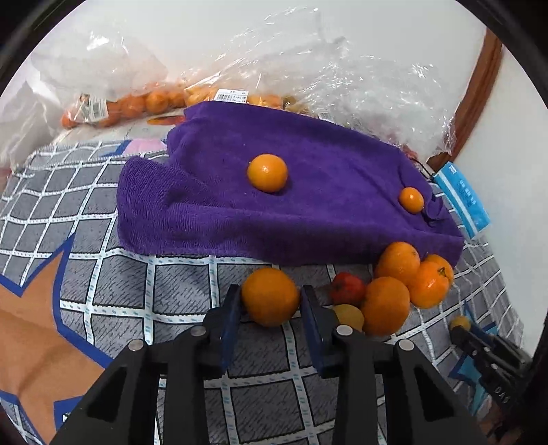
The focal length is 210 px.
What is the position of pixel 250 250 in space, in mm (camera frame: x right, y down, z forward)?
(-12, 8, 133)

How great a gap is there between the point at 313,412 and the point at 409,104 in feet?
1.35

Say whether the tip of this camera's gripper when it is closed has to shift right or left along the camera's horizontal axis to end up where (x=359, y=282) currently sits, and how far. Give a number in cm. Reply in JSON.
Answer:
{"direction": "right", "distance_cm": 5.8}

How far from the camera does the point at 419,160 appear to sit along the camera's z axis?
0.36m

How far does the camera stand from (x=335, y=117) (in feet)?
0.96

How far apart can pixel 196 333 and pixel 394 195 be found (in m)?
0.28

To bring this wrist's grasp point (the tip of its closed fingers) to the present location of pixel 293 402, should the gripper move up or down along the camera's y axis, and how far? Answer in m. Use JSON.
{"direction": "down", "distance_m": 0.056}

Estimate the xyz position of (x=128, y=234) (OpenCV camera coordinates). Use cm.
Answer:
(-8.8, -0.3, 10.9)

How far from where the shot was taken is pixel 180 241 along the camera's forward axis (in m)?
0.12

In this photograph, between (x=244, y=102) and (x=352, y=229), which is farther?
(x=244, y=102)

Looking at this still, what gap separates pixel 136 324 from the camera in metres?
0.09

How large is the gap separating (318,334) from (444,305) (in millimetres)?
190

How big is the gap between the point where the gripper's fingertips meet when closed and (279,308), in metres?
0.03

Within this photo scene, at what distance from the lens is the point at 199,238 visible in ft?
0.39

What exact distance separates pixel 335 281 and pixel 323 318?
55mm

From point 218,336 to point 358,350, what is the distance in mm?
51

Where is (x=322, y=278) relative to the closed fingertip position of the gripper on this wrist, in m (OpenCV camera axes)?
(0.037, -0.006, 0.016)

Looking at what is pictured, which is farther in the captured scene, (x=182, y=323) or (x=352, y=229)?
(x=352, y=229)

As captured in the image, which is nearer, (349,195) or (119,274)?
(119,274)

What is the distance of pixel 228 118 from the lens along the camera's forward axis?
22.6 centimetres

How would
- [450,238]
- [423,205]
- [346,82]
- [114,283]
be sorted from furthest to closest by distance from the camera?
1. [346,82]
2. [423,205]
3. [450,238]
4. [114,283]

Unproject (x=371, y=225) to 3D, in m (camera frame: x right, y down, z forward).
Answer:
(0.074, -0.009, 0.141)

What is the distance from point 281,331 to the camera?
11.7 cm

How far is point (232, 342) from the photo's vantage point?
79mm

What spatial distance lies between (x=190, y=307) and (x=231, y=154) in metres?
0.15

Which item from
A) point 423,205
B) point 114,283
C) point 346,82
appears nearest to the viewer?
point 114,283

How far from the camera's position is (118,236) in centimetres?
11.1
